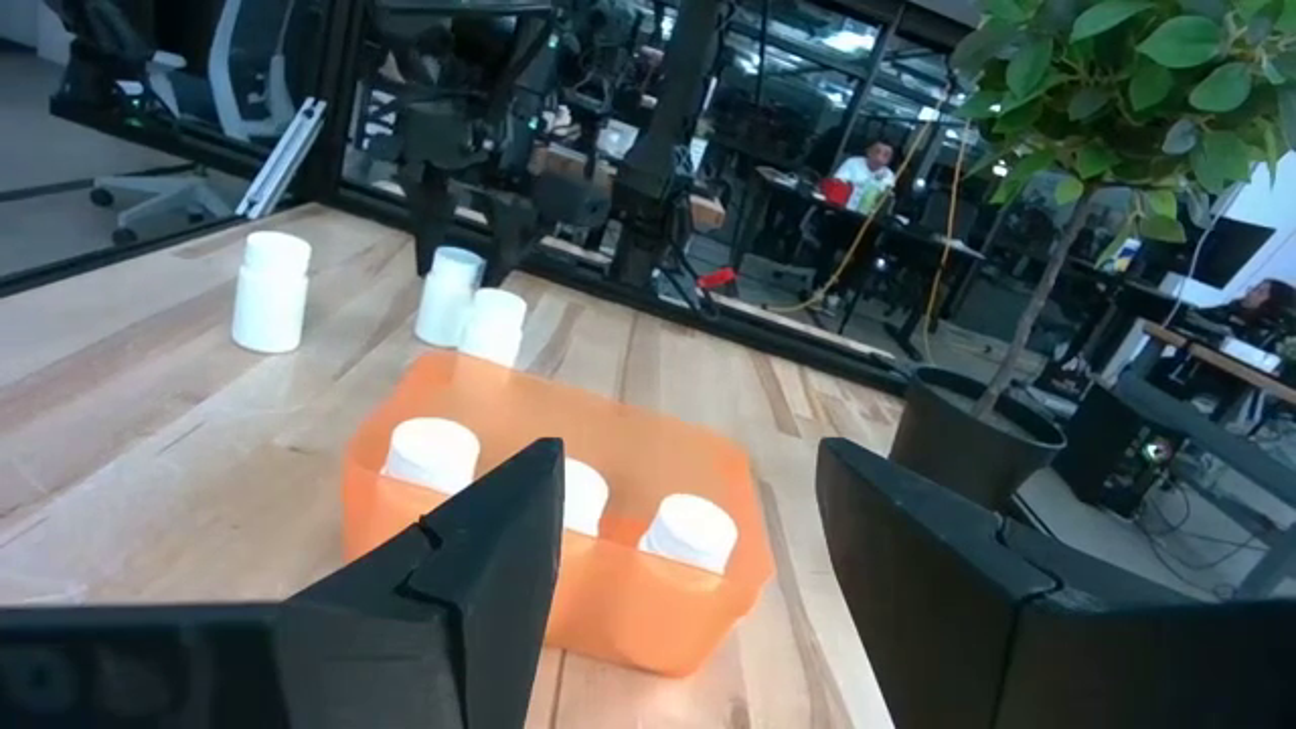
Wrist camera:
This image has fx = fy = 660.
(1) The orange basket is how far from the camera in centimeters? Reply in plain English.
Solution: 27.8 cm from the camera.
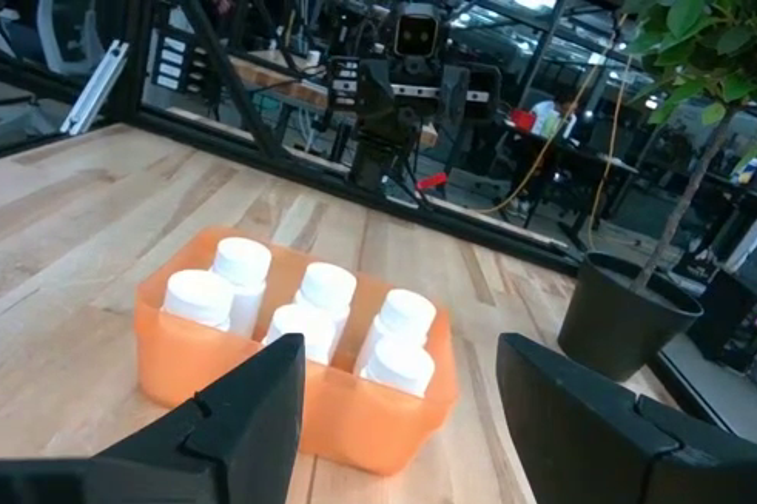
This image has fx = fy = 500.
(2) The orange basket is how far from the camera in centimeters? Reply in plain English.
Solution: 27.2 cm from the camera.
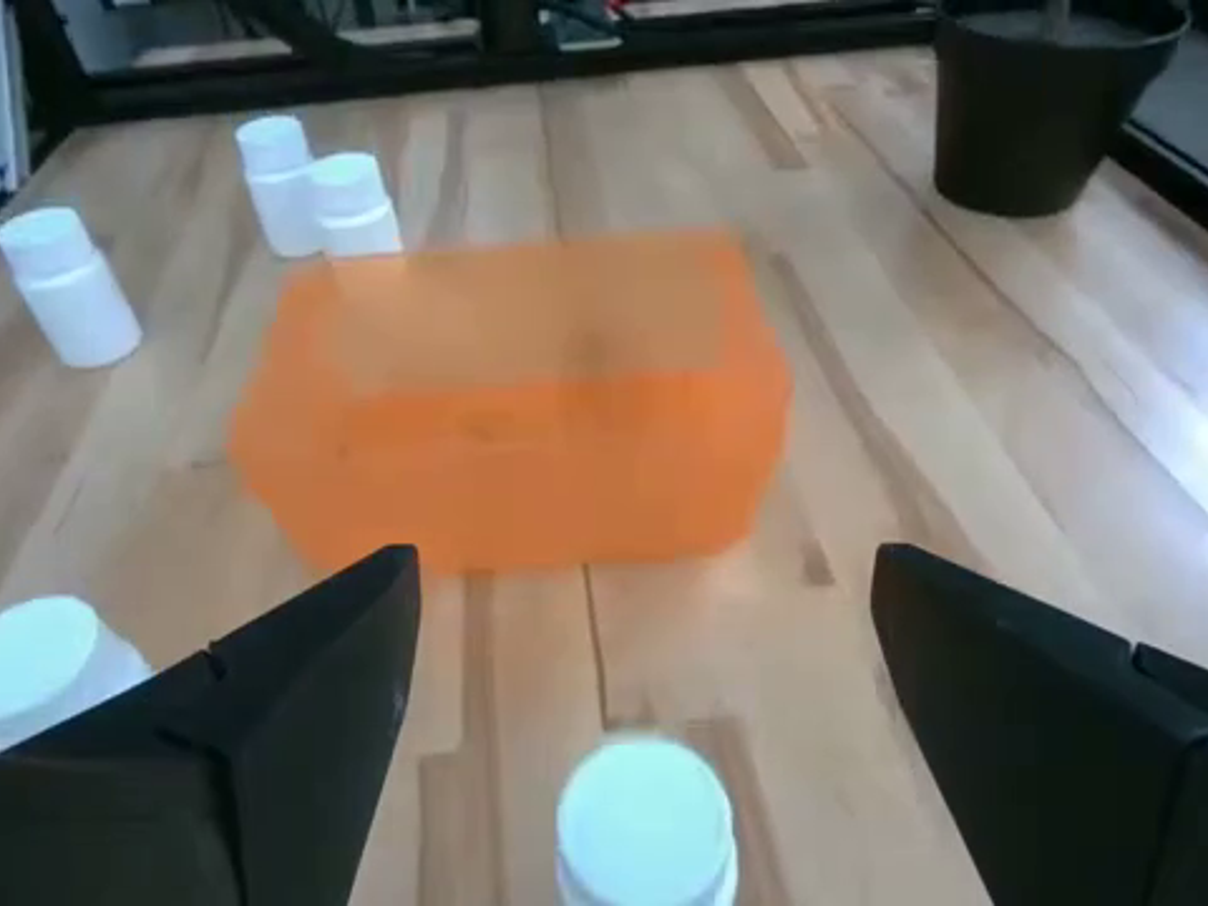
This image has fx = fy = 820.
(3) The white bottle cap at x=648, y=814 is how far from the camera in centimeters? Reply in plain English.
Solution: 16.6 cm from the camera.
